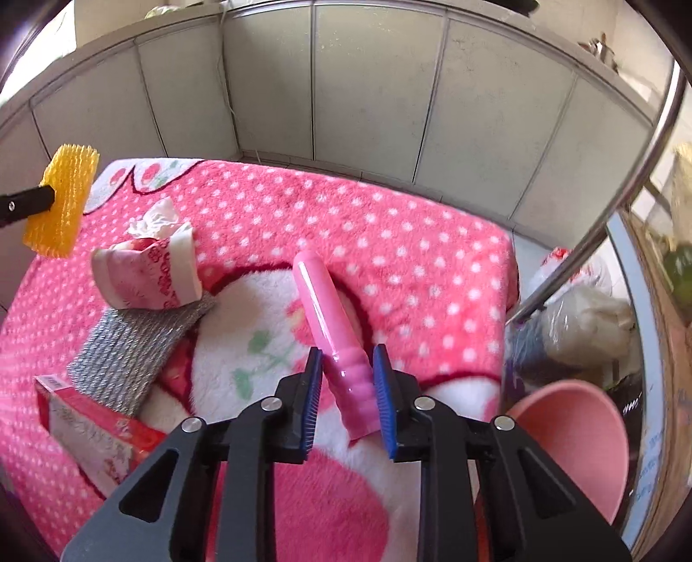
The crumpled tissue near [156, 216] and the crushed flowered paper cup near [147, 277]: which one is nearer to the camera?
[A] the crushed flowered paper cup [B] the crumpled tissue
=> A
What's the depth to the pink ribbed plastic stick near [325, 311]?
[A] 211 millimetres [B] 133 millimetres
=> B
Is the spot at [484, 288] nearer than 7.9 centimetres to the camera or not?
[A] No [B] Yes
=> A
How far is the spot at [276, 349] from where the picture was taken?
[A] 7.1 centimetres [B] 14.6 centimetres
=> B
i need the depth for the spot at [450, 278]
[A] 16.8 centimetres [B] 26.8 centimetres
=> A
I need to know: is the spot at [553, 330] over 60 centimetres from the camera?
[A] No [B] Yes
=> A
